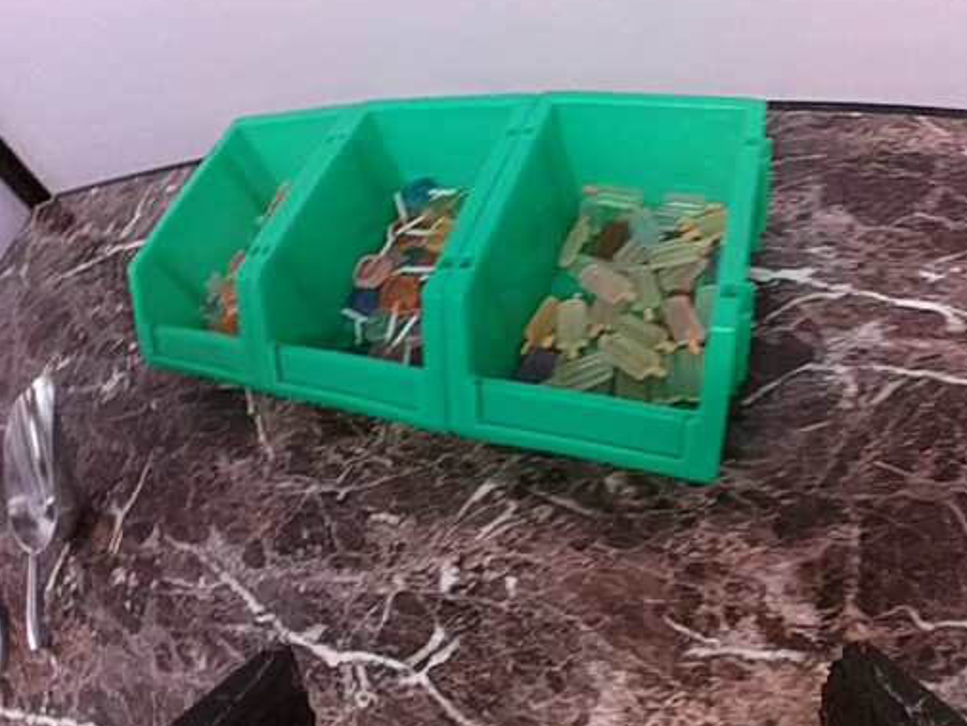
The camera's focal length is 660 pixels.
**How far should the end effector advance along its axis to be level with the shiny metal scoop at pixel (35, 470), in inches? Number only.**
8.0

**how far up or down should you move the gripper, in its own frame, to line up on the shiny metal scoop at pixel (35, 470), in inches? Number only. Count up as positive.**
-4.9

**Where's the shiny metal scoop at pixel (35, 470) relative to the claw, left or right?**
left

